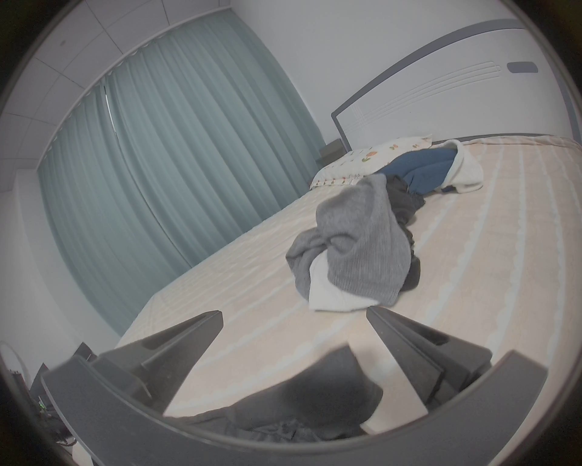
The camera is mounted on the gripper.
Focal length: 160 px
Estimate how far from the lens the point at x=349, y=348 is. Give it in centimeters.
14.4 centimeters

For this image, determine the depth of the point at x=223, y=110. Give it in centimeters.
108.4 centimeters

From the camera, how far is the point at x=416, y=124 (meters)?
0.555 meters

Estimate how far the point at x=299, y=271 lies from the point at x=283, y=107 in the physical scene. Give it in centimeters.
158.0 centimeters

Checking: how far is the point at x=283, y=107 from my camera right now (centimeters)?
123.6 centimeters

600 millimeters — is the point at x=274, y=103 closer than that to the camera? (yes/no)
no

